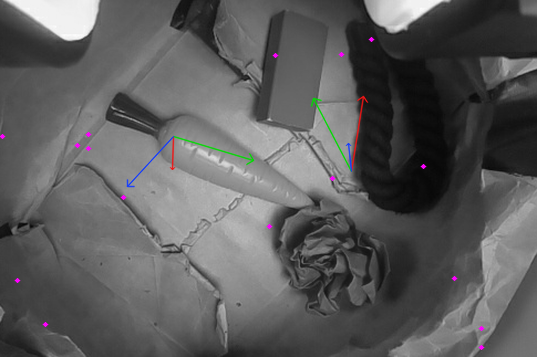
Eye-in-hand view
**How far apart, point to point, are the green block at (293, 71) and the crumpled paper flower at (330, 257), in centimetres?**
That's roughly 10.1cm.

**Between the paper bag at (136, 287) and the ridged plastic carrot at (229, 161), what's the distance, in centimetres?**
That's roughly 10.7cm.

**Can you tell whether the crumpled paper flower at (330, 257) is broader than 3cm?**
yes

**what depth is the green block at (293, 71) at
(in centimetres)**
About 19.6cm from the camera.

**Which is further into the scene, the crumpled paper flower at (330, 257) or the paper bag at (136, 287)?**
The paper bag is deeper.

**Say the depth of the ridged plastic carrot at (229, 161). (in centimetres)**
Maybe 20.0cm.

